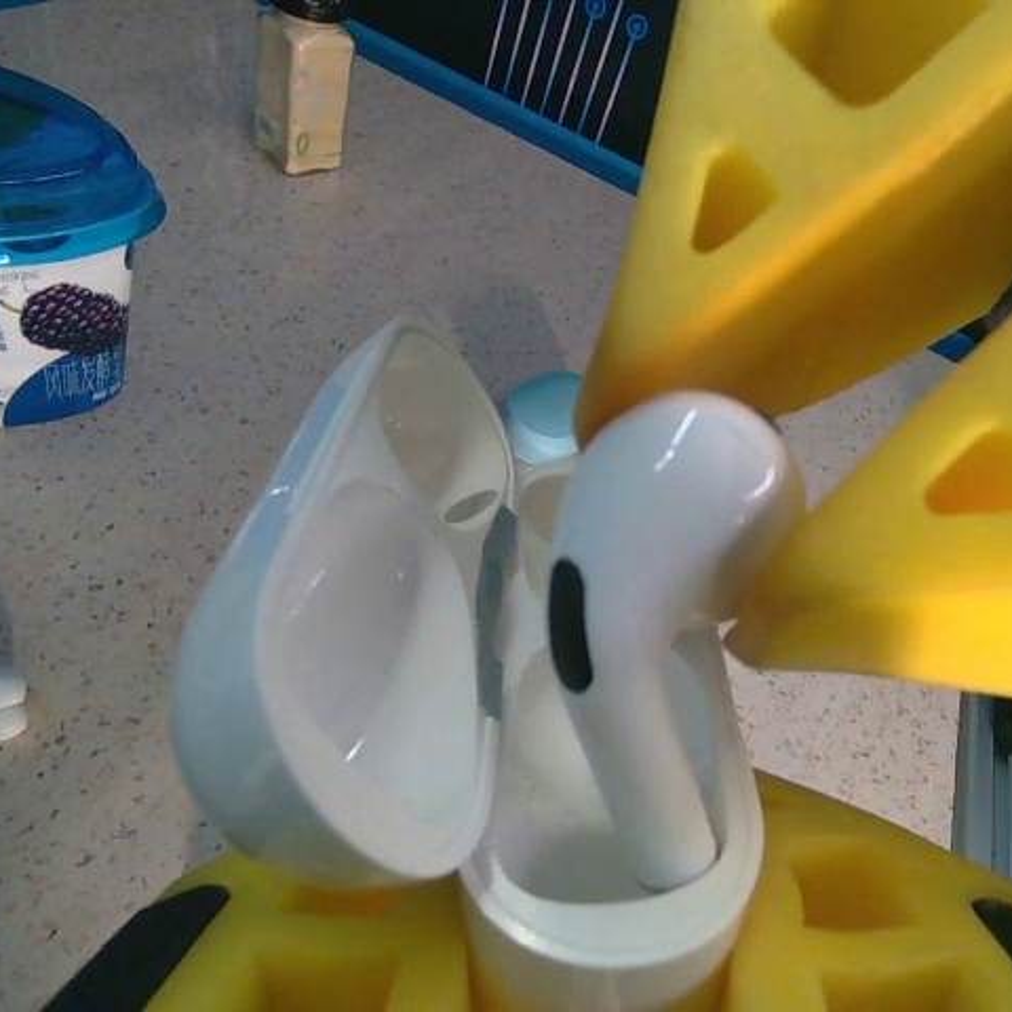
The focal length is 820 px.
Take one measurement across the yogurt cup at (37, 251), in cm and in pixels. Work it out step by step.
Actual size ~ 12.6 cm
Opposite edges: (37, 83), (37, 422)
Size in the image = 422 - 83 = 339 px
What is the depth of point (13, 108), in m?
0.285
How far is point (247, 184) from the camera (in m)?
0.491
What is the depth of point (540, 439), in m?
0.393
